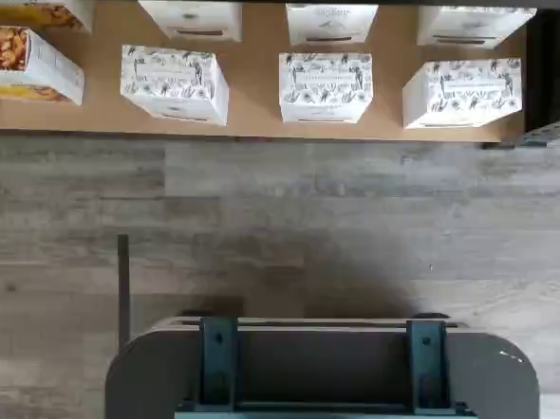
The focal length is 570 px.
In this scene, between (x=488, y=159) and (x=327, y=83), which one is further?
(x=488, y=159)

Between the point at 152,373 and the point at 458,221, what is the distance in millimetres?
579

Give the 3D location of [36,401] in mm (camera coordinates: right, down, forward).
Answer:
(-430, 339, 1017)

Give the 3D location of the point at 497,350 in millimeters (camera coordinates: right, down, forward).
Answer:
(257, 166, 678)

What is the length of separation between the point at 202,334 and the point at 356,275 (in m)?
0.406

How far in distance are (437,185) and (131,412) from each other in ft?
2.002

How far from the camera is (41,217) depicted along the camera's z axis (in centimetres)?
101.0

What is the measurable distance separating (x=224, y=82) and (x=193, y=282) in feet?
1.171

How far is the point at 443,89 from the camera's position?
0.728 m

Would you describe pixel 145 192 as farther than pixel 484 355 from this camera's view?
Yes

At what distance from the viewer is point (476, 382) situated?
0.678m

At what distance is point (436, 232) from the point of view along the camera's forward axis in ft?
3.239

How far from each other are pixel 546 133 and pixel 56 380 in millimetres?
898

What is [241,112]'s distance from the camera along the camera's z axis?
91.8 centimetres

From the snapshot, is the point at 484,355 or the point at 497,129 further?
the point at 497,129

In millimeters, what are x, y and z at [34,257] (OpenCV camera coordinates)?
(-431, 84, 1012)

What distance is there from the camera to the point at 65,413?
1.015m

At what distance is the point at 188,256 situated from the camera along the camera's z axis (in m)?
1.002

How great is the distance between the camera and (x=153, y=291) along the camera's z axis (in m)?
1.005

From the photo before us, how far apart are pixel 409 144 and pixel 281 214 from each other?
25.2 centimetres

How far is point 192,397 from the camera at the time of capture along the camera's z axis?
0.673 m
